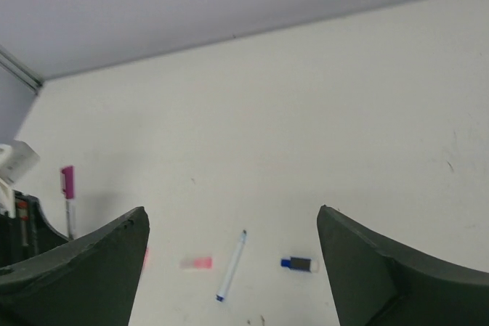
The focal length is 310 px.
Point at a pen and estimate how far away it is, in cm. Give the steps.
Location: (221, 292)
Opposite edges: (218, 301), (246, 232)
Size in pixels = √((246 - 218)² + (301 - 232)²) = 74 px
Real size ≈ 8.6 cm
Distance from the camera = focal length × real size / size in pixels = 310 × 8.6 / 74 = 36.0 cm
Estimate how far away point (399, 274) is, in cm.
7.6
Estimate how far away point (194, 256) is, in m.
0.399
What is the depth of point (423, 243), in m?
0.316
